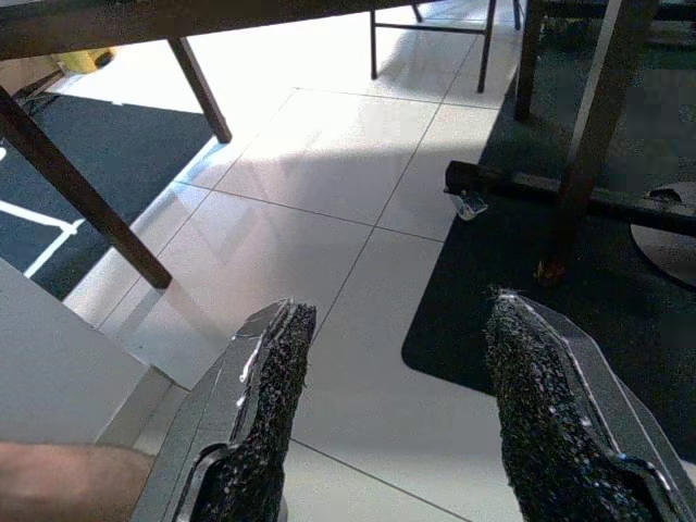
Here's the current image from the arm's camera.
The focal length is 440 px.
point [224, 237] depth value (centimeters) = 114
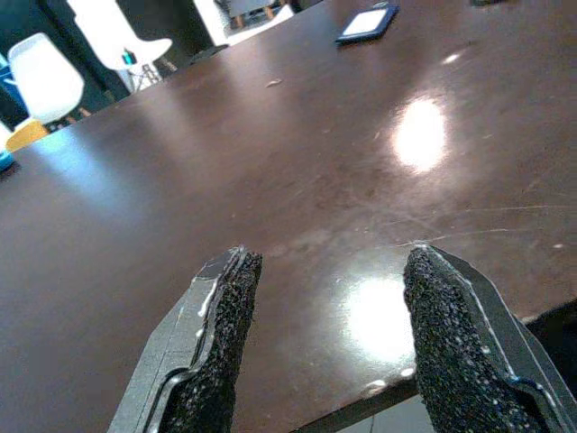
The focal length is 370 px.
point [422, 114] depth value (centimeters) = 33
